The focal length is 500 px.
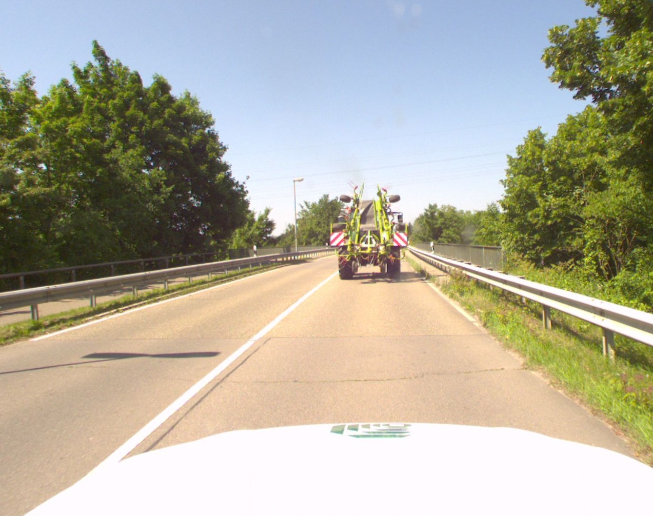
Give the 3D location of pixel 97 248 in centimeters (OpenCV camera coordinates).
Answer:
(-907, -41, 2072)

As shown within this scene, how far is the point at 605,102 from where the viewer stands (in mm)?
8868

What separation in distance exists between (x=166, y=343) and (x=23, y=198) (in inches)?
450

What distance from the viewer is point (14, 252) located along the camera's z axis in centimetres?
1637

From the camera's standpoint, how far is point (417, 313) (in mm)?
9650

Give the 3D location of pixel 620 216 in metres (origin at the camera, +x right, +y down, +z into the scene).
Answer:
(8.92, -1.22, 14.34)

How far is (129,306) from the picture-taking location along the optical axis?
11729 millimetres

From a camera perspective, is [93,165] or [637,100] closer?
[637,100]

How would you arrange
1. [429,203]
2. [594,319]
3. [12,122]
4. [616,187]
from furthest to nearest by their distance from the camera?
[429,203], [12,122], [616,187], [594,319]

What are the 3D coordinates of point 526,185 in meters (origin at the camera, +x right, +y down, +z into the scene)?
(6.95, -2.46, 16.59)

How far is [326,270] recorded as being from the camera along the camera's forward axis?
77.3ft

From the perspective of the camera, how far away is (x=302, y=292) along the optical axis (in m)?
13.8

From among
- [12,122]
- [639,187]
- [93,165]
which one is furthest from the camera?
[93,165]

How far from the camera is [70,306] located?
12.5 m

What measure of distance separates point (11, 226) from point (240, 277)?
7.69 meters

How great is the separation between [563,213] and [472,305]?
809 centimetres

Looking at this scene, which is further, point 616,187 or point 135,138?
point 135,138

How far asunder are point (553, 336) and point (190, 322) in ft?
20.2

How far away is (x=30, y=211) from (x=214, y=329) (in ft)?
37.5

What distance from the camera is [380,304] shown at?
10.9 meters

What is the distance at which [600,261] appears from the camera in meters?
15.2

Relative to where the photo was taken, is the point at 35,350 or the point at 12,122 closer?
the point at 35,350

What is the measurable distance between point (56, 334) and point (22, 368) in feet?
7.77
